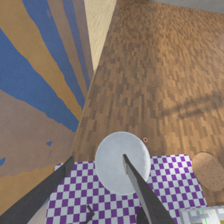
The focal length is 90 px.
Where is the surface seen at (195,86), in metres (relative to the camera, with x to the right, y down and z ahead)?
(0.371, -0.113, 0.403)

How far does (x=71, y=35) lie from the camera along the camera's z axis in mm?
693

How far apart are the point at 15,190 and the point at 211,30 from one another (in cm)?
147.7

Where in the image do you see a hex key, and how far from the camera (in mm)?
[90, 216], 211 mm

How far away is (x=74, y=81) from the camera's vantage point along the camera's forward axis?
85.8 cm

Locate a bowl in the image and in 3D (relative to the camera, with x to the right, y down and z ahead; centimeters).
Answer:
(113, 161), at (0.5, 14.3, 25.9)

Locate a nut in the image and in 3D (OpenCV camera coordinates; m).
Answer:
(146,139), at (0.110, 0.088, 0.291)

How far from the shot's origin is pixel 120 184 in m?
0.224

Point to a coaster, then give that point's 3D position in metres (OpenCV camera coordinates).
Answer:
(208, 171), at (0.286, 0.176, 0.268)

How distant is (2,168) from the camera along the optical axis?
1.186 ft

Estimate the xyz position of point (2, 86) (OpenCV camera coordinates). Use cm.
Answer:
(-38.4, -9.1, 31.9)

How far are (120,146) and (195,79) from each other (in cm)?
46.8

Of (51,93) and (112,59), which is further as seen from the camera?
(51,93)

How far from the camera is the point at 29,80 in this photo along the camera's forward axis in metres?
0.415

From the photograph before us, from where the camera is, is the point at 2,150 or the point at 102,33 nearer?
the point at 2,150

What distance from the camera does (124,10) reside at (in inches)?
25.14

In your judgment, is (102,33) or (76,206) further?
(102,33)

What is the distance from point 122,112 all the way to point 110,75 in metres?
0.174

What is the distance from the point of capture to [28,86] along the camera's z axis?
41.5 cm

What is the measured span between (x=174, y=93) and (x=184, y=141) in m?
0.194

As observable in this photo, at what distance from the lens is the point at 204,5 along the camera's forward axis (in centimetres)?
71.9
